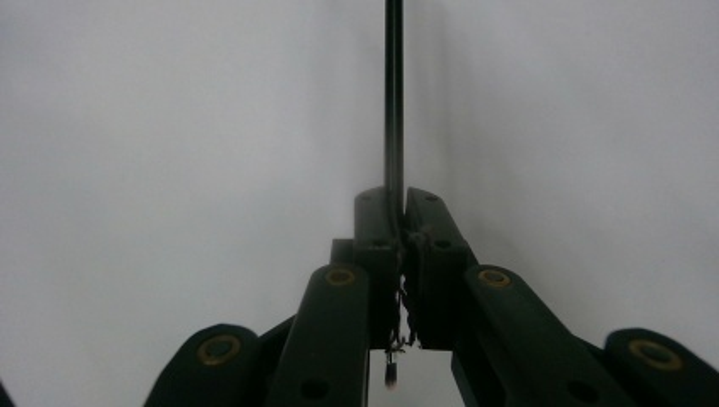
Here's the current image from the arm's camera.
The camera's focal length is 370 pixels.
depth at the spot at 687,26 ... 0.161 meters
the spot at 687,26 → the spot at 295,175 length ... 0.184 meters
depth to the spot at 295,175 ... 0.165 meters
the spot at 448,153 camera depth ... 0.162 meters
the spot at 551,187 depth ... 0.158 meters
